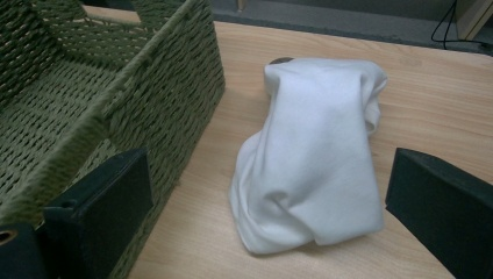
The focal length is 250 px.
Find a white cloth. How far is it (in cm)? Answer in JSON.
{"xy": [305, 199], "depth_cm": 17.8}
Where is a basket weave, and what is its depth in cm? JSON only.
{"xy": [76, 81], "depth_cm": 33.2}
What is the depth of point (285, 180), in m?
0.178
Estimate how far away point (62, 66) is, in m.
0.352
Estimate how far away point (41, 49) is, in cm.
33.3
